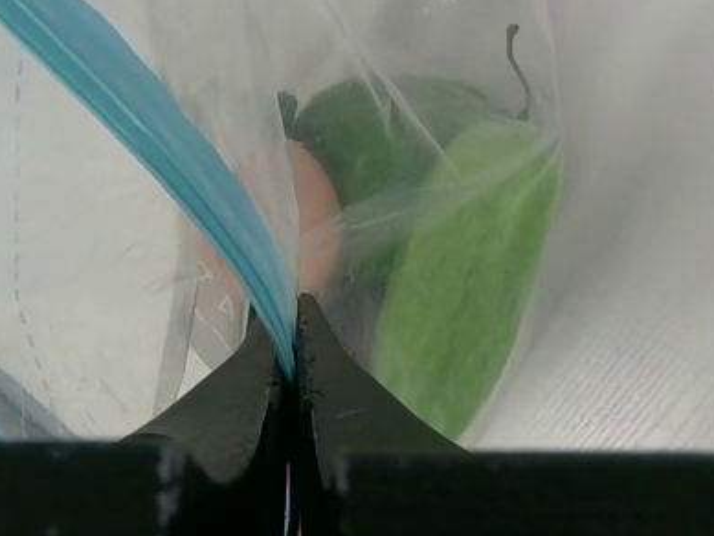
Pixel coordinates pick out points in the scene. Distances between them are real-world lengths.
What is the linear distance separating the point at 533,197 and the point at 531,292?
0.169ft

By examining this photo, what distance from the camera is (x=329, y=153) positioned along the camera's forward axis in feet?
1.080

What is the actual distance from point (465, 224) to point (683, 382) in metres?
0.120

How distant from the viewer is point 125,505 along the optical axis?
0.040 m

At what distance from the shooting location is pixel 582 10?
351mm

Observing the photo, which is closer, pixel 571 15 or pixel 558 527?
pixel 558 527

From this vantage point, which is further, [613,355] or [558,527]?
[613,355]

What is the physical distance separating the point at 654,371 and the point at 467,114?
139mm

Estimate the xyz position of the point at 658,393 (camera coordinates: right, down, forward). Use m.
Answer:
(0.132, 0.054, 0.339)

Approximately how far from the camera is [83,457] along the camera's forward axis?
0.041 meters

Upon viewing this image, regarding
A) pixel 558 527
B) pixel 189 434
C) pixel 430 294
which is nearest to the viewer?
pixel 558 527

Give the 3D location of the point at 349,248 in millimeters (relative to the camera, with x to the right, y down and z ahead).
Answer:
(0, -9, 314)

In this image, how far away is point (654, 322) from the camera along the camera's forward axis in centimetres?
34.0

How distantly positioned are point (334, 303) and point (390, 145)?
2.93 inches

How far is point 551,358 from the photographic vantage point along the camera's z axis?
0.350 metres

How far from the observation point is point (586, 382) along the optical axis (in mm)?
346

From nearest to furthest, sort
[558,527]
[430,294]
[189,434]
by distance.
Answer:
[558,527], [189,434], [430,294]

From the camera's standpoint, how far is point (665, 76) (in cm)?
34.2

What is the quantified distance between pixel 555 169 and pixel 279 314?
0.230 m

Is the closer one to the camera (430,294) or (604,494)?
(604,494)

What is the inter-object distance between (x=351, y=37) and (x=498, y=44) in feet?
0.220

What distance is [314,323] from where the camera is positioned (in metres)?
0.143

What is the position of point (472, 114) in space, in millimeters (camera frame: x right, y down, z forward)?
(54, -69, 341)
